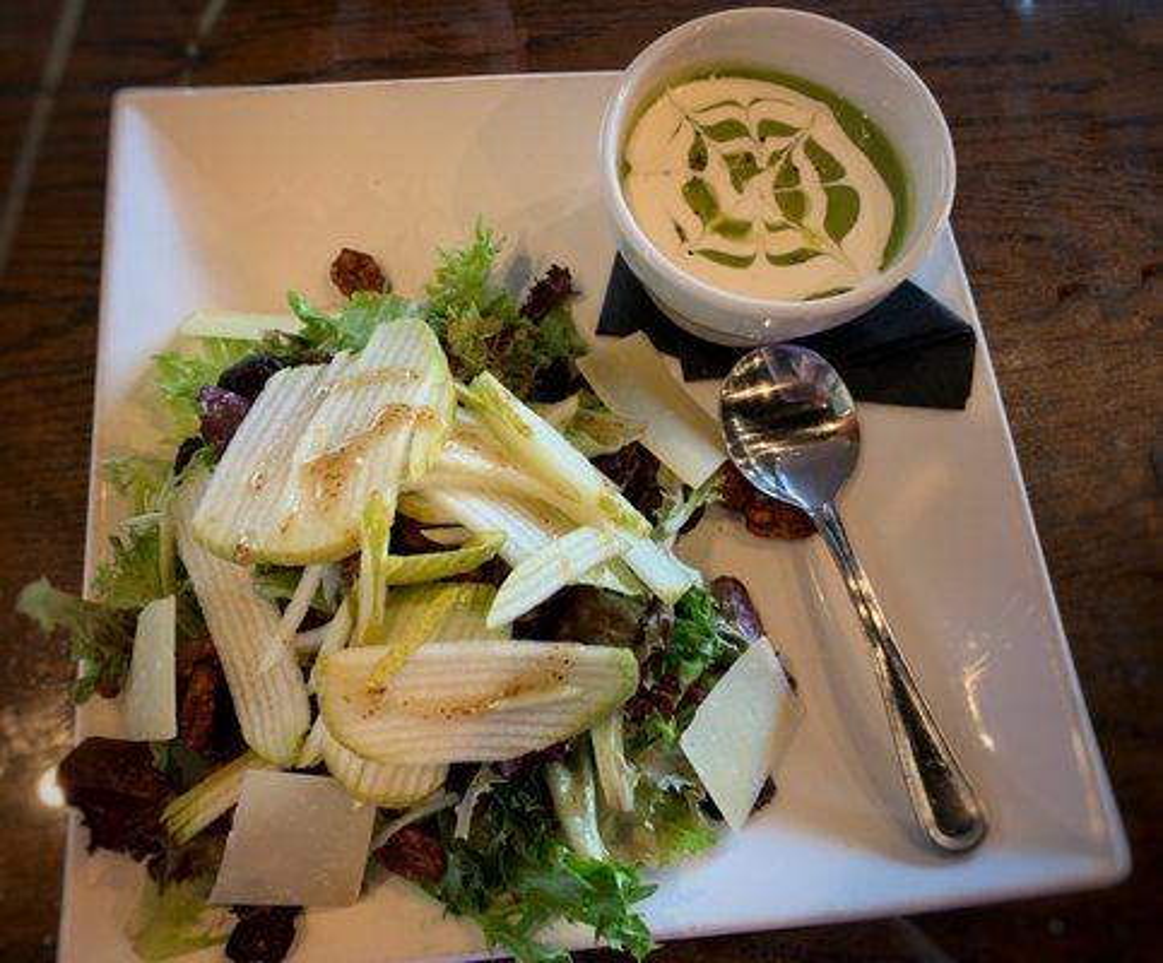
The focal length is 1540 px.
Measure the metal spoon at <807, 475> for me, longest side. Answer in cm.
15.2 cm.
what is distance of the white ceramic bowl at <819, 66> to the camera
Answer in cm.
44.3 cm.
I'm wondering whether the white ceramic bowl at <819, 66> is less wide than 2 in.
No.
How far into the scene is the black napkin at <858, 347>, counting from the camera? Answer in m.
0.447 m.
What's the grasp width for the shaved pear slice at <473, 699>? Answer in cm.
2.9 cm.
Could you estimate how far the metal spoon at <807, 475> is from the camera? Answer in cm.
43.2 cm.
